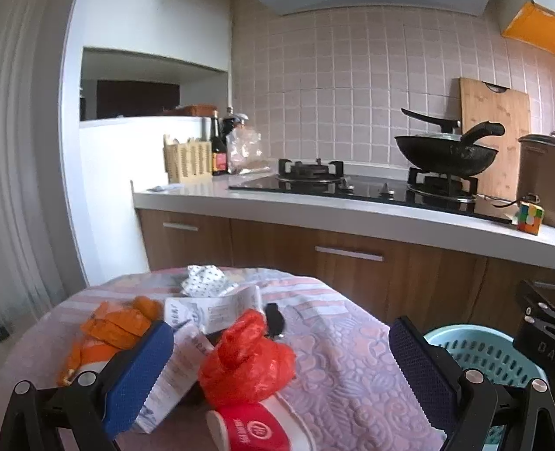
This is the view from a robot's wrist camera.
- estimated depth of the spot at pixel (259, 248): 64 cm
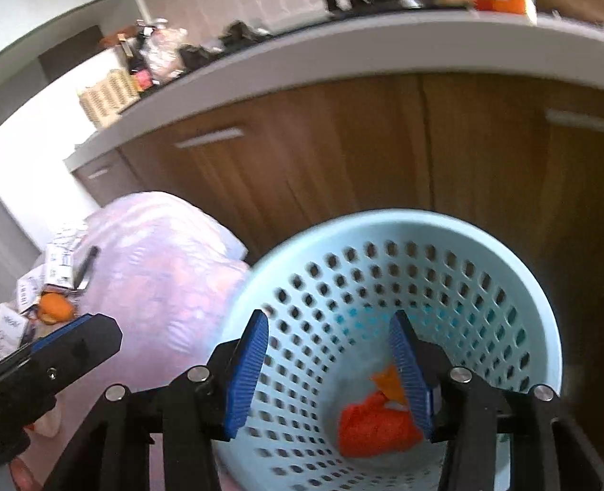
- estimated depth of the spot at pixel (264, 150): 39 cm
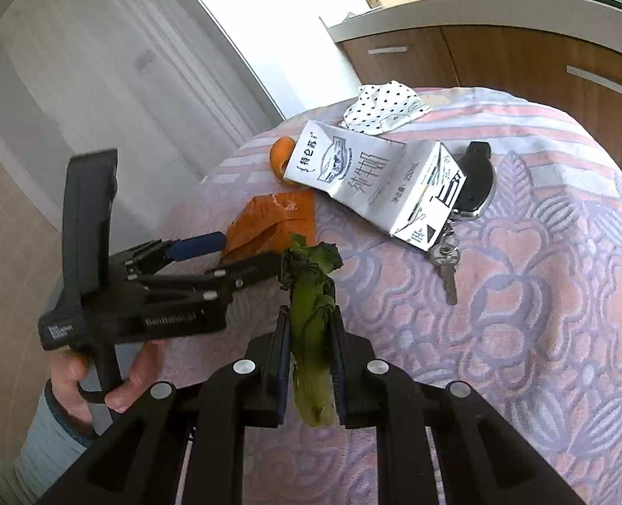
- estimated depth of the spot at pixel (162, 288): 13 cm
